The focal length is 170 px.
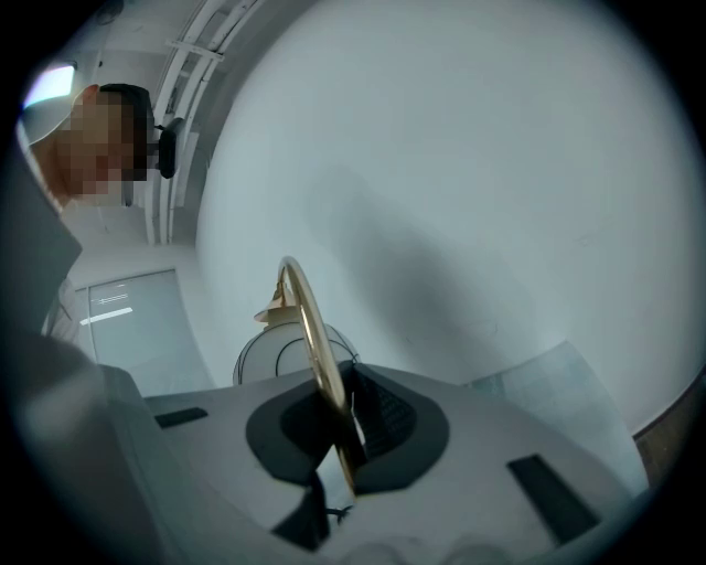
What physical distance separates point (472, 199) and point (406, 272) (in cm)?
20.1

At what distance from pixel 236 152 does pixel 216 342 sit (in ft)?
5.352

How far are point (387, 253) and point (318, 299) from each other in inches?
10.50

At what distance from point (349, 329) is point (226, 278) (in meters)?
0.978

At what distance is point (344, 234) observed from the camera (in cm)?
42.4

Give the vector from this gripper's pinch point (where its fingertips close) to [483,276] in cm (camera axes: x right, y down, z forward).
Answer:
(25.9, -5.6, 16.8)

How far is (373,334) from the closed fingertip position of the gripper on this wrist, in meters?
0.344

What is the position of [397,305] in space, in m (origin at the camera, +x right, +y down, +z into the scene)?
(0.104, 0.063, 0.381)

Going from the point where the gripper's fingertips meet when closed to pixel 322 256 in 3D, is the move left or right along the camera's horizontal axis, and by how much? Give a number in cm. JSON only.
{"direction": "left", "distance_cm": 8.3}

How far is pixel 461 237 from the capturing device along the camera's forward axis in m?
0.286

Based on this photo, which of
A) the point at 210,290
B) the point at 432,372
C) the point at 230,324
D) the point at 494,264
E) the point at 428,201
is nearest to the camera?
the point at 494,264

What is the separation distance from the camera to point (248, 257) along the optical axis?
726 mm

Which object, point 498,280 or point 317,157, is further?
point 317,157

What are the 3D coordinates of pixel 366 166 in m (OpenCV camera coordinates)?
(0.032, -0.271, 0.359)

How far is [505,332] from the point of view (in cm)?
26.1

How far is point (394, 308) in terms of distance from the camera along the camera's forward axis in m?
0.387

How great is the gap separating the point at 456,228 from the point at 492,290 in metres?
0.141

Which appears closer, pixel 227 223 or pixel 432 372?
pixel 432 372

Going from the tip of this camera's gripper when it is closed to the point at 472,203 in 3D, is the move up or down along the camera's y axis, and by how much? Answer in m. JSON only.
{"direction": "up", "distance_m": 0.195}

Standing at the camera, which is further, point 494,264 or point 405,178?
point 405,178

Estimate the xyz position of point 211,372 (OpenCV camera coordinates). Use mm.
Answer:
(-1354, 899, 1172)

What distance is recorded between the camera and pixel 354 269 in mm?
427

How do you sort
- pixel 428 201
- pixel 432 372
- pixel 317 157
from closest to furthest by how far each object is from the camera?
pixel 428 201, pixel 432 372, pixel 317 157

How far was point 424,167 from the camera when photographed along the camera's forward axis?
11.59 inches

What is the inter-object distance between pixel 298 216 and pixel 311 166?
0.163 meters

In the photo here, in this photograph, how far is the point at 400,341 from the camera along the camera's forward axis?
1.283 ft

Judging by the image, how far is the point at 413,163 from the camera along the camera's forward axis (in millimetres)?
304
